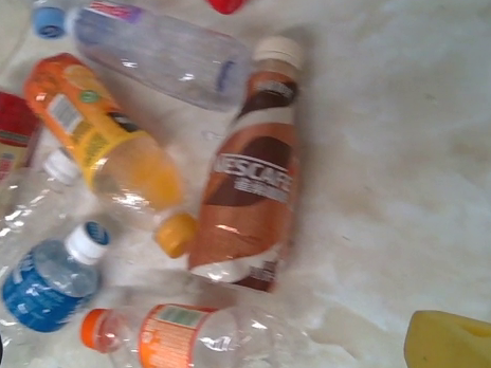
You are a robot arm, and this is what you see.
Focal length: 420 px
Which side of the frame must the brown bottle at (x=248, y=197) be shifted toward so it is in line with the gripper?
Left.
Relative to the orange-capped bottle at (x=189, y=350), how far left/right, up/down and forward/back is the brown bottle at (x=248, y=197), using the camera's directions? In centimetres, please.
Right by 3.3 centimetres, up by 9.0 centimetres, back by 0.3 centimetres.
